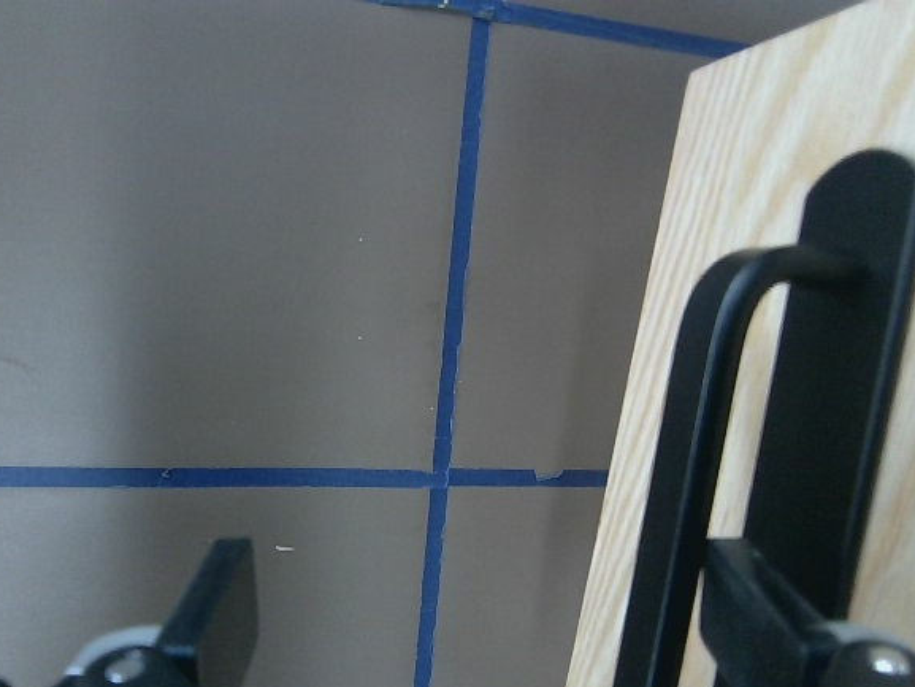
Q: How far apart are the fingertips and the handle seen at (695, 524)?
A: 4.6 cm
